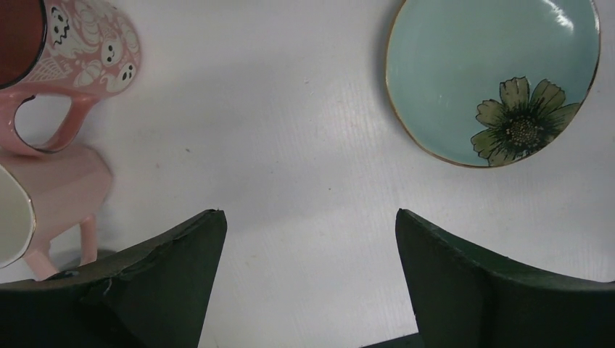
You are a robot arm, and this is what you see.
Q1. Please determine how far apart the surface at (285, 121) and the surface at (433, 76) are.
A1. 149 millimetres

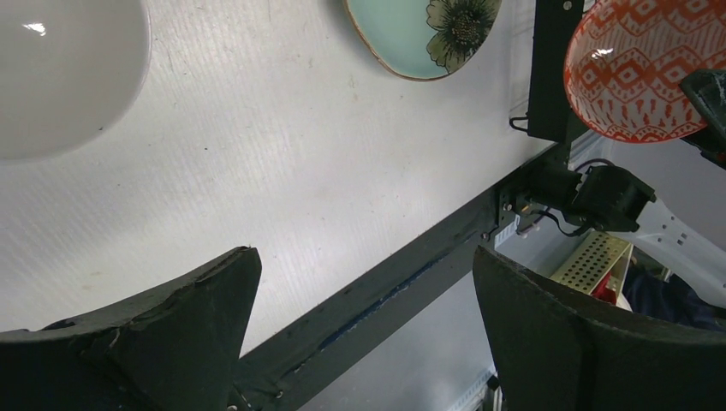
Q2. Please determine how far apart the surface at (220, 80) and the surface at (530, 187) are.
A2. 475 millimetres

